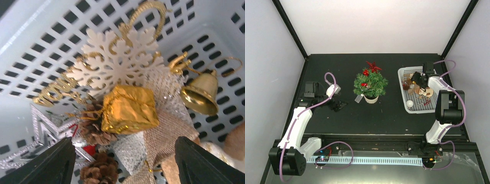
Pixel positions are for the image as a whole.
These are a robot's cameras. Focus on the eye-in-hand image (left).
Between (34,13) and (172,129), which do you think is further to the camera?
(172,129)

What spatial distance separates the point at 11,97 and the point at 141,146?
0.124 metres

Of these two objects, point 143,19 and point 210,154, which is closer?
point 210,154

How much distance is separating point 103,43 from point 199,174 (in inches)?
3.79

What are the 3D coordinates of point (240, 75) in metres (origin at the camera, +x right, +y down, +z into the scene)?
(0.102, -0.015, 0.127)

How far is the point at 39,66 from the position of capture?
0.113 metres

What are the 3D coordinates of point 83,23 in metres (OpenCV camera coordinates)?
(-0.024, -0.045, 0.097)

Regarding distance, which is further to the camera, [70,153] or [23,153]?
[23,153]

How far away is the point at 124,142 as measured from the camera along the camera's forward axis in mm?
147

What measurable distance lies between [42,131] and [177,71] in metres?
0.140

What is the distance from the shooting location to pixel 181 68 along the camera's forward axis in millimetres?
136

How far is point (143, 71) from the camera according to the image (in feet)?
0.434

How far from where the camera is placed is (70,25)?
9.5cm

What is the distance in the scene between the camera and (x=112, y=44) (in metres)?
0.111

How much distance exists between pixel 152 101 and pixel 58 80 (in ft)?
0.272

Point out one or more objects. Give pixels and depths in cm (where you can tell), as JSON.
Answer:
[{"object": "gold bell", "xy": [201, 94]}, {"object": "white snowflake", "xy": [118, 57], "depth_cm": 12.0}, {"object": "gold gift box", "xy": [130, 109], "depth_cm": 10.8}, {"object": "silver star", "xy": [42, 130], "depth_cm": 14.3}]

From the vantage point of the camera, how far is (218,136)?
13.2 centimetres

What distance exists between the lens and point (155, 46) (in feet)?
0.380
